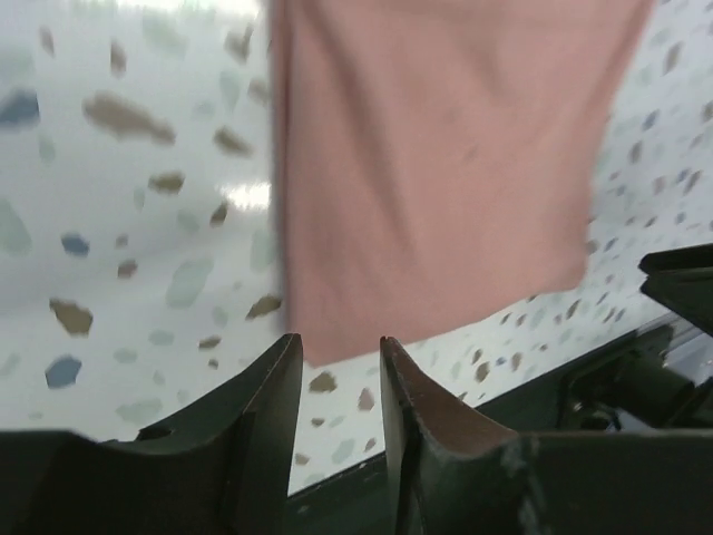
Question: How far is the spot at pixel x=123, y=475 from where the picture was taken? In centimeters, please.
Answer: ~4.0 cm

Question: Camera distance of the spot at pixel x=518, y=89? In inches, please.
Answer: ~10.0 in

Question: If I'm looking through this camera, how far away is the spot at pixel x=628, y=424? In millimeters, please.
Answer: ~461 mm

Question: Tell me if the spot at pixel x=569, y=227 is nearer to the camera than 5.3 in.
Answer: no

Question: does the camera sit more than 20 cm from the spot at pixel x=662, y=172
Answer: yes

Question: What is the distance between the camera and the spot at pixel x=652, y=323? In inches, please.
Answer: ~19.6 in

